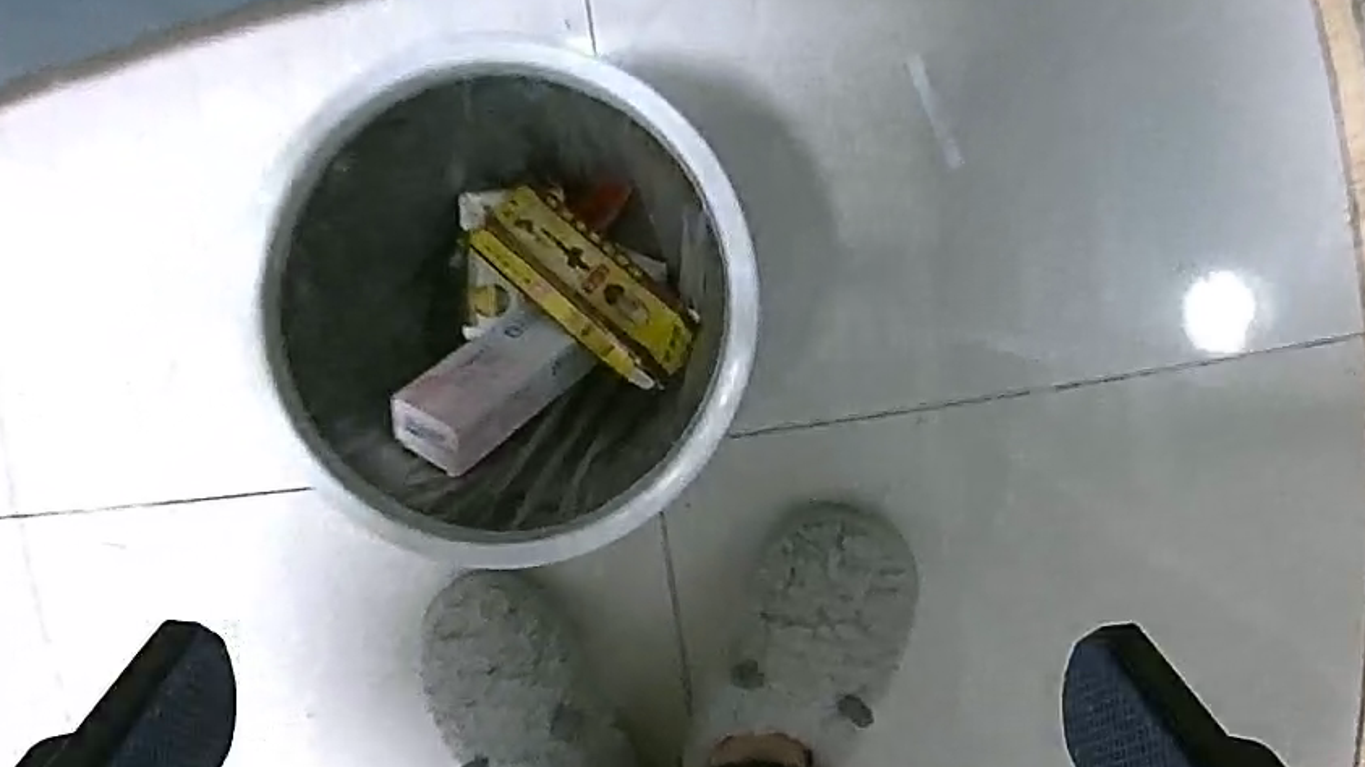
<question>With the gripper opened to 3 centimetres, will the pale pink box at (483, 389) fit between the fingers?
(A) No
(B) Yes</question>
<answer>(A) No</answer>
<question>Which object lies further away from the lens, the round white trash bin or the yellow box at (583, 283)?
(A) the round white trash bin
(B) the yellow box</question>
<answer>(B) the yellow box</answer>
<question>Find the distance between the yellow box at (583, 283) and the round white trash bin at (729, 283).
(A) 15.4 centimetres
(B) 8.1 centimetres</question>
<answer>(A) 15.4 centimetres</answer>
